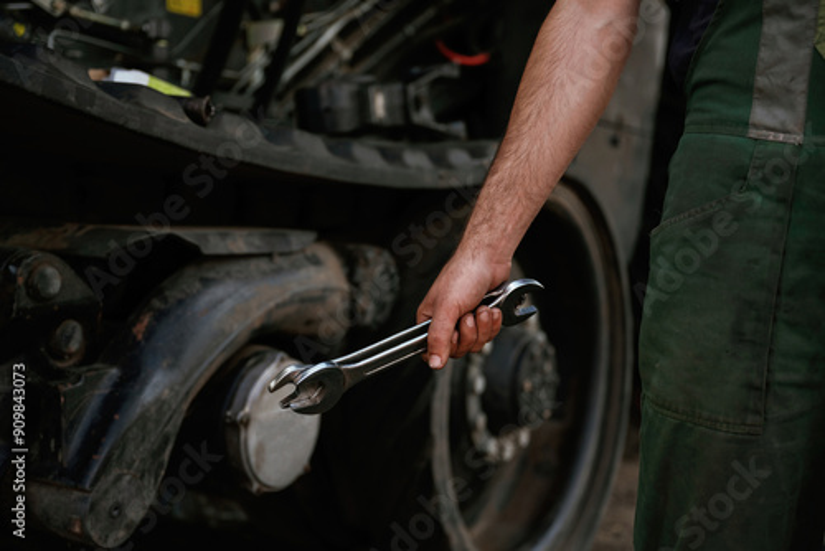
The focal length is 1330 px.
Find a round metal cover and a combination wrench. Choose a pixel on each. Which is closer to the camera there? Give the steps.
Round metal cover: at (268, 428), depth ≈ 148.7 cm
Combination wrench: at (385, 355), depth ≈ 122.1 cm
Depths: 122.1 < 148.7
Closer: combination wrench
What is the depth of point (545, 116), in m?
1.258
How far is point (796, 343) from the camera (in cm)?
116.2
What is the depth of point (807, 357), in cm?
116.4
